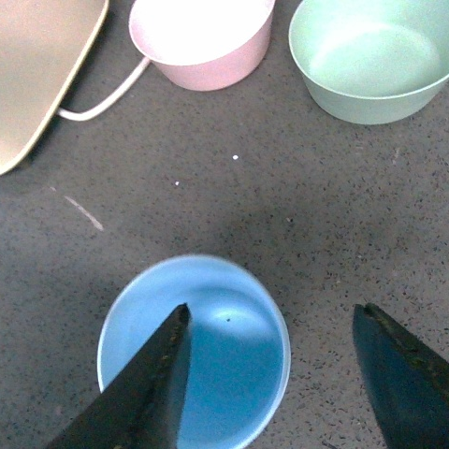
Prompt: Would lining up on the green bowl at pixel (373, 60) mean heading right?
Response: yes

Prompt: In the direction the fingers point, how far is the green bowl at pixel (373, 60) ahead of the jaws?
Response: 228 millimetres

